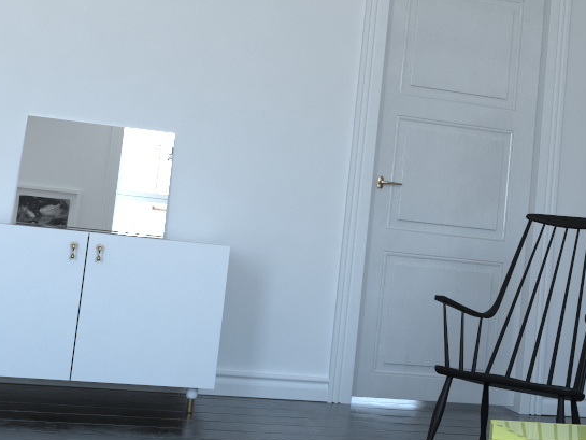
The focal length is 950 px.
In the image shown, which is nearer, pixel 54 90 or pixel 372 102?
pixel 54 90

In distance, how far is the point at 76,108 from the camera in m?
4.58

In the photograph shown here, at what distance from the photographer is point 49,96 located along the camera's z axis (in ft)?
14.9

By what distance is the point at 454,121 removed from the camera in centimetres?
504

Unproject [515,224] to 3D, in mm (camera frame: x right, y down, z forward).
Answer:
(1208, 23, 5117)

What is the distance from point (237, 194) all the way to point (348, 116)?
704 mm

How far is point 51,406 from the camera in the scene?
4.09m

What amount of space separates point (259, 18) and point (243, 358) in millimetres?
1699

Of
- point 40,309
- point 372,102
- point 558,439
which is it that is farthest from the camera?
point 558,439

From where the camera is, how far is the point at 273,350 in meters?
4.79

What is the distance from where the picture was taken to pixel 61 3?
4554 millimetres

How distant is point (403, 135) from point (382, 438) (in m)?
1.65

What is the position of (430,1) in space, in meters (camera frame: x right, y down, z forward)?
(0.74, -1.18, 5.01)

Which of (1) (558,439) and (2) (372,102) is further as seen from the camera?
(1) (558,439)

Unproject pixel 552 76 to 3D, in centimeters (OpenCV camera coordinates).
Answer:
(142, -78, 507)

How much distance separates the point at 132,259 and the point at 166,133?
82cm

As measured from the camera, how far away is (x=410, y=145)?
499cm

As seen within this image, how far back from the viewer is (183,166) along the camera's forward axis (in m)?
4.68

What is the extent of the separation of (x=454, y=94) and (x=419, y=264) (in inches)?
36.7

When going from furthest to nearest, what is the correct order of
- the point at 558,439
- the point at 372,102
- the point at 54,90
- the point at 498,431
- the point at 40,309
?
1. the point at 558,439
2. the point at 372,102
3. the point at 54,90
4. the point at 40,309
5. the point at 498,431

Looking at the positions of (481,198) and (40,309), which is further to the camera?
(481,198)

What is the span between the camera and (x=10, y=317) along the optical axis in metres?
3.99

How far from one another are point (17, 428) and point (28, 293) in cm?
60
